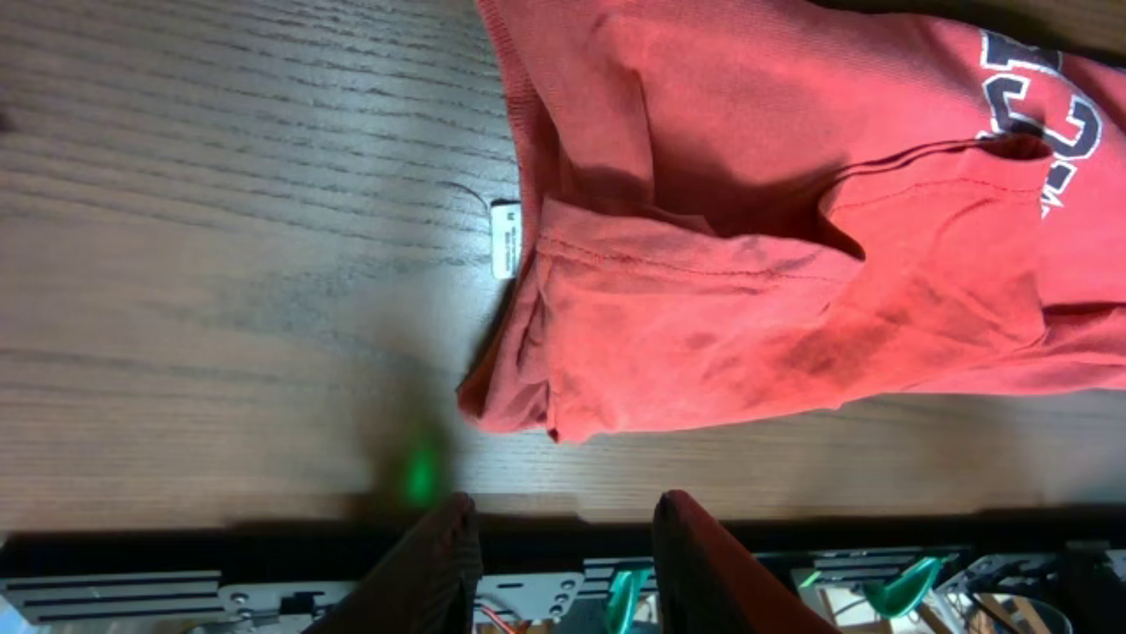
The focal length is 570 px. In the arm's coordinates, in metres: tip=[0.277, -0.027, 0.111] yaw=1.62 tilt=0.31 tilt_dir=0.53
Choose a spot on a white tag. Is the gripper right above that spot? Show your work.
White tag: at (505, 210)
Spot straight below the gripper: (511, 174)
Error right in the image ≈ -0.003 m
Error up in the image ≈ -0.015 m
Image right, in the arm's axes = (cos(yaw), sin(yaw)) = (cos(1.62), sin(1.62)) = (-0.049, 0.999)
Image up, in the arm's axes = (-sin(yaw), cos(yaw)) = (-0.999, -0.049)
Move = error right * image right + error up * image up = -0.003 * (-0.049, 0.999) + (-0.015) * (-0.999, -0.049) = (0.015, -0.002) m
Target = tip + move = (0.277, -0.027) + (0.015, -0.002) = (0.292, -0.029) m
Length of the move = sqrt(0.015^2 + (-0.002)^2) = 0.015 m
Lined up (within 0.02 m)? 0.015 < 0.02, so yes
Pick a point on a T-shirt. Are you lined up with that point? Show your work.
T-shirt: at (822, 184)
Spot straight below the gripper: (511, 174)
Error right in the image ≈ 0.101 m
Error up in the image ≈ -0.003 m
Image right, in the arm's axes = (cos(yaw), sin(yaw)) = (cos(1.62), sin(1.62)) = (-0.049, 0.999)
Image up, in the arm's axes = (-sin(yaw), cos(yaw)) = (-0.999, -0.049)
Move = error right * image right + error up * image up = 0.101 * (-0.049, 0.999) + (-0.003) * (-0.999, -0.049) = (-0.002, 0.101) m
Target = tip + move = (0.277, -0.027) + (-0.002, 0.101) = (0.275, 0.074) m
Length of the move = sqrt((-0.002)^2 + 0.101^2) = 0.101 m
Lined up (within 0.02 m)? 0.101 >= 0.02, so no
